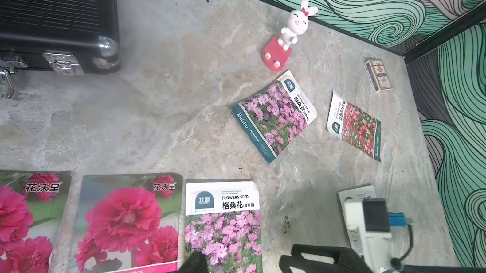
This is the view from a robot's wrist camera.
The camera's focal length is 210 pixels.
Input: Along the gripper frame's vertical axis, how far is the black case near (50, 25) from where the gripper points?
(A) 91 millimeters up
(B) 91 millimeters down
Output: (A)
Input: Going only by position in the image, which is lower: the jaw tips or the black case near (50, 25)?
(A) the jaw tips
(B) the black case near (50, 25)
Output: (A)
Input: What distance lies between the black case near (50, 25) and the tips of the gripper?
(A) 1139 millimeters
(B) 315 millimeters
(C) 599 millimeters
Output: (B)
